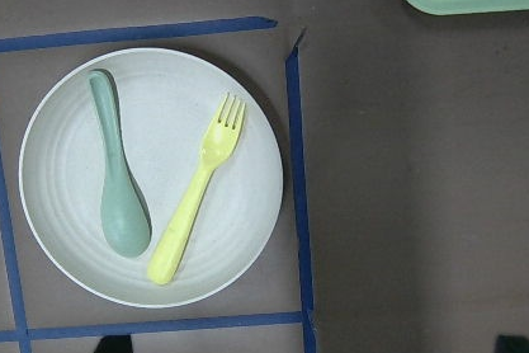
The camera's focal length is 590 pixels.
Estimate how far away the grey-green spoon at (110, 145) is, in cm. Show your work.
True size ≈ 15.2 cm
Edge pixels: (95, 70), (132, 256)
Size in pixels = √((132 - 95)² + (256 - 70)²) = 190 px
Distance from the camera = focal length × true size / size in pixels = 590 × 15.2 / 190 = 47.2 cm
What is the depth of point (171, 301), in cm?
48.5
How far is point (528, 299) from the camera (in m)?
0.487
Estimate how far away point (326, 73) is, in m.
0.459
